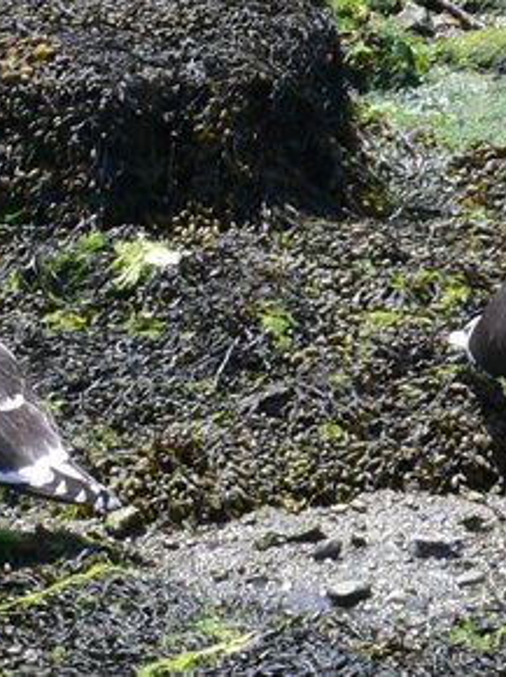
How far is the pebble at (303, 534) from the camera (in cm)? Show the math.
Edges: (286, 542), (323, 532)
Real span ≈ 13.2 cm
Span in pixels = √((323 − 286)² + (542 − 532)²) = 38 px
Focal length ≈ 4500 px
Distance = focal length × real span / span in pixels = 4500 × 13.2 / 38 = 1563.2 cm
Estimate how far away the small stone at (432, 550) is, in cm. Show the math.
Edges: (412, 548), (458, 550)
Real span ≈ 15.8 cm
Span in pixels = √((458 − 412)² + (550 − 548)²) = 46 px
Distance = focal length × real span / span in pixels = 4500 × 15.8 / 46 = 1545.7 cm
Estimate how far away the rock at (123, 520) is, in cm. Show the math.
Edges: (103, 522), (143, 522)
Real span ≈ 13.9 cm
Span in pixels = 143 − 103 = 40 px
Distance = focal length × real span / span in pixels = 4500 × 13.9 / 40 = 1563.8 cm
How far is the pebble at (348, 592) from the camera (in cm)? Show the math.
Edges: (325, 596), (371, 590)
Real span ≈ 15.2 cm
Span in pixels = √((371 − 325)² + (596 − 590)²) = 46 px
Distance = focal length × real span / span in pixels = 4500 × 15.2 / 46 = 1487.0 cm
